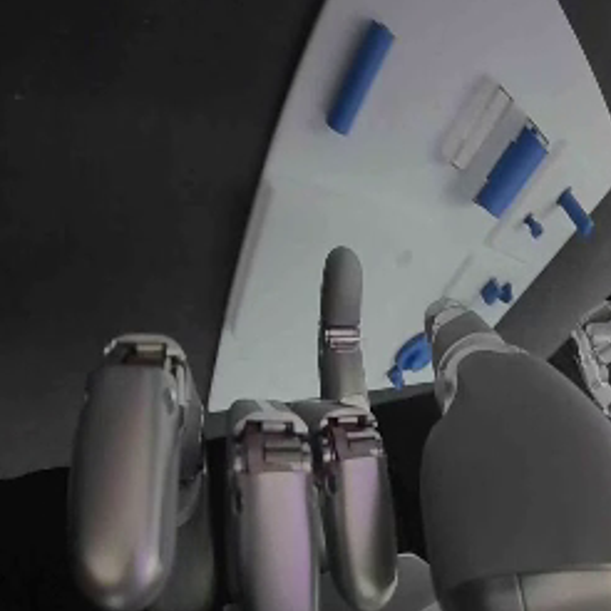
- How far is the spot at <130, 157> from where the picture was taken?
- Roughly 0.168m.
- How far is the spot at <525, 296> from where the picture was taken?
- Roughly 0.412m.
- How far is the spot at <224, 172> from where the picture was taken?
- Roughly 0.192m.
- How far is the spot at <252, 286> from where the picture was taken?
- Roughly 0.247m.
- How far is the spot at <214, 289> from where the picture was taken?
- Roughly 0.244m.
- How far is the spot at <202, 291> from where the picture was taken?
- Roughly 0.242m.
